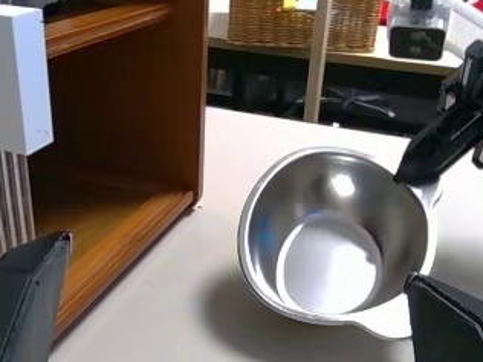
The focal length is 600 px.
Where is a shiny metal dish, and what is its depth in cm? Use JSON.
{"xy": [335, 235], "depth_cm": 40.8}
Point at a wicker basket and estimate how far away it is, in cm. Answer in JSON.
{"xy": [260, 22], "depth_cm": 97.8}
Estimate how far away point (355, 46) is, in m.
1.009
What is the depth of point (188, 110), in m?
0.456
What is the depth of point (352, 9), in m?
0.972
